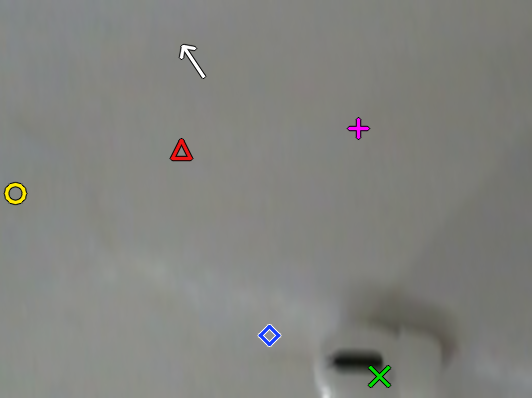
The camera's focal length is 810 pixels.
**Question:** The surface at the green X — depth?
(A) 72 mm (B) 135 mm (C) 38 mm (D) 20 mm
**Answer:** B

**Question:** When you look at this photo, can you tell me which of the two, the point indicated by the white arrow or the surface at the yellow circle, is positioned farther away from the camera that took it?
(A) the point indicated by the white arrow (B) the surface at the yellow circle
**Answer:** B

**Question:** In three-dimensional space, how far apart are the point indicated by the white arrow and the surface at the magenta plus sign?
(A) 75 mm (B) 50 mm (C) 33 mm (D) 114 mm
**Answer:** C

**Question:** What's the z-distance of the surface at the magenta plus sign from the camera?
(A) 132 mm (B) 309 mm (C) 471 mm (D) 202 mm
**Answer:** A

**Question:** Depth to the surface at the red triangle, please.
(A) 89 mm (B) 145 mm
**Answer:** B

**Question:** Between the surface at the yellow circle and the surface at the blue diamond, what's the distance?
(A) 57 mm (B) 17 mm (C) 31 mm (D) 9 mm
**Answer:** A

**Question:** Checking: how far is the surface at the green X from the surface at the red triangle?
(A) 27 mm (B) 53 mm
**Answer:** B

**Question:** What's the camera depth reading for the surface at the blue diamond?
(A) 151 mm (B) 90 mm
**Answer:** A

